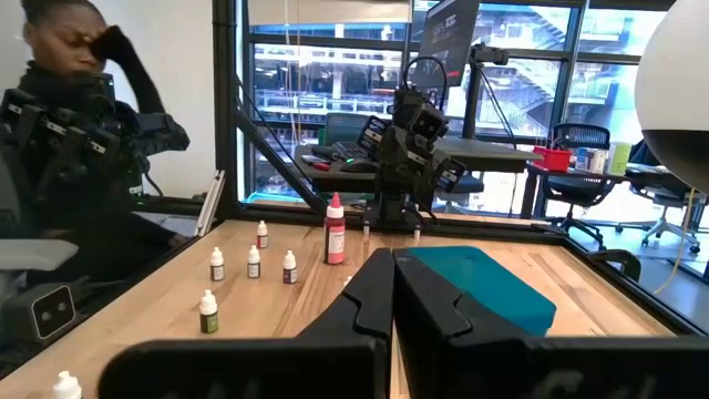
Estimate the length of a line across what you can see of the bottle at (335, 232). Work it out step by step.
Actual size ≈ 11.7 cm
Endpoints: (335, 193), (335, 264)
Apparent size = 264 - 193 = 71 px
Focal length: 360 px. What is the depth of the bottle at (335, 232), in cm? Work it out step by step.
Distance = focal length * actual size / apparent size = 360 * 11.7 / 71 = 59.3 cm
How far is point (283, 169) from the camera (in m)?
0.756
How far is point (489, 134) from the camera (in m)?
3.337
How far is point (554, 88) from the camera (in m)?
3.286
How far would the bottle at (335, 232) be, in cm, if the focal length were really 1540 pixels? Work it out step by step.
Distance = focal length * actual size / apparent size = 1540 * 11.7 / 71 = 253.8 cm
